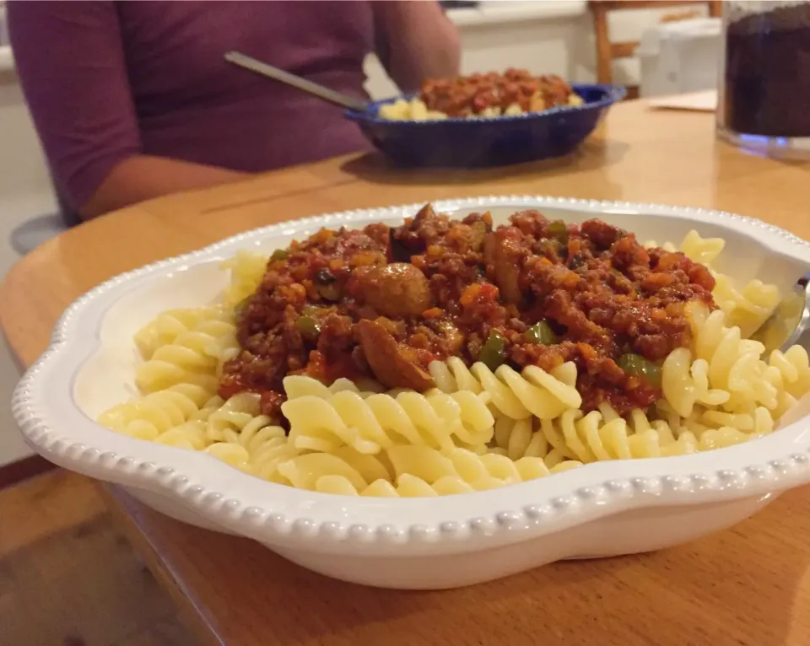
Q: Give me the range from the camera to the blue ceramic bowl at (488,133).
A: 96.3cm
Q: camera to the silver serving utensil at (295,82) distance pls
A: 99.8cm
